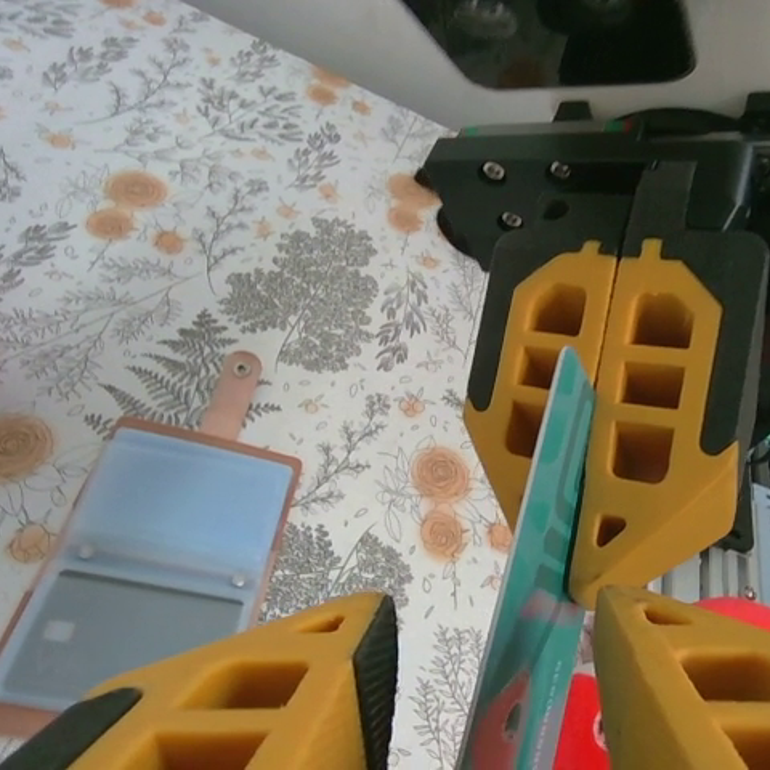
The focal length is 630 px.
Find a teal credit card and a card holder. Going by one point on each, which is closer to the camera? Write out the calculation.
Teal credit card: at (514, 722), depth ≈ 9.7 cm
Card holder: at (158, 570), depth ≈ 31.1 cm
Compare the depths: 9.7 < 31.1
Closer: teal credit card
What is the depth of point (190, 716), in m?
0.06
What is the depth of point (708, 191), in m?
0.12
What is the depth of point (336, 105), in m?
0.60
